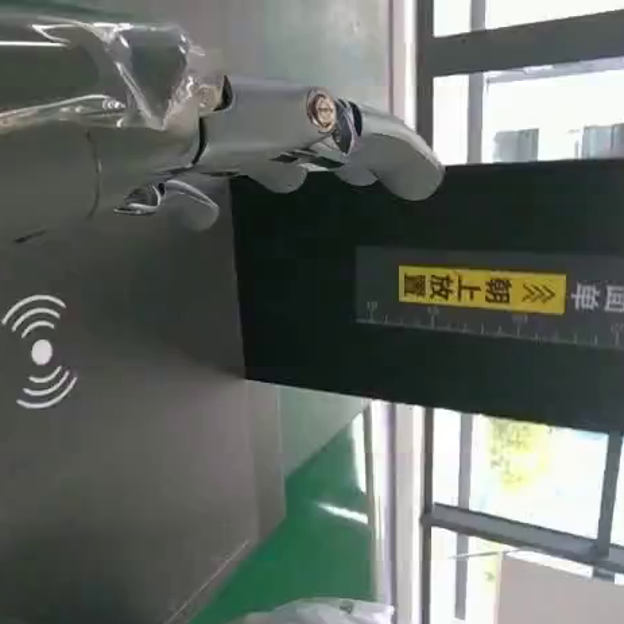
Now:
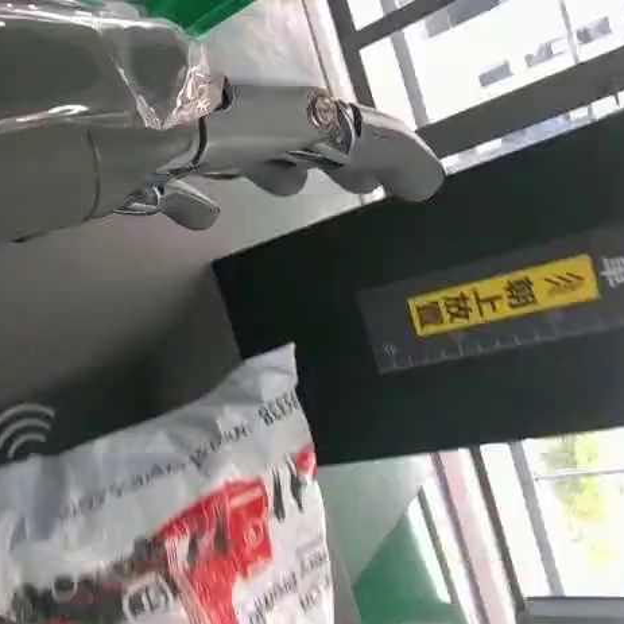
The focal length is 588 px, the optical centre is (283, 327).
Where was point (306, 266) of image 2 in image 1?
[317, 208]
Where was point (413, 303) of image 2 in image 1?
[403, 271]
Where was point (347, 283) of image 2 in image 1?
[349, 236]
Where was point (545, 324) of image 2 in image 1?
[510, 322]
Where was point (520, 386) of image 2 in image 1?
[473, 367]
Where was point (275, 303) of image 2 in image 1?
[280, 234]
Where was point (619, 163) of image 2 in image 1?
[620, 204]
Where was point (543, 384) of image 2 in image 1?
[492, 372]
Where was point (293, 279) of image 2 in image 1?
[301, 217]
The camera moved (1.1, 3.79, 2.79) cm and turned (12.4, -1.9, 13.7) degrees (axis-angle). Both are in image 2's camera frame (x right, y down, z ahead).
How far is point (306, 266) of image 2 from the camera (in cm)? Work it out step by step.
Match in image 1: (317, 208)
Lens distortion: small
With the camera's turn undone = (317, 208) rotated by (-12.4, 1.9, -13.7) degrees = (322, 329)
Shift in y = 329 - 266 = 63 px
Pixels from centre = 329 - 327 = 2 px
Depth = (focal length * move down - pixels from centre * move ahead) / shift = (588 * 3.79 - 2 * 2.79) / 63 = (2228.52 - 5.58) / 63 = 2222.94 / 63 = 35.3 cm
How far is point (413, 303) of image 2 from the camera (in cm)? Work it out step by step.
Match in image 1: (403, 271)
Lens distortion: small
With the camera's turn undone = (403, 271) rotated by (-12.4, 1.9, -13.7) degrees = (421, 368)
Shift in y = 368 - 303 = 65 px
Pixels from centre = 368 - 327 = 41 px
Depth = (focal length * move down - pixels from centre * move ahead) / shift = (588 * 3.79 - 41 * 2.79) / 65 = (2228.52 - 114.39) / 65 = 2114.13 / 65 = 32.5 cm
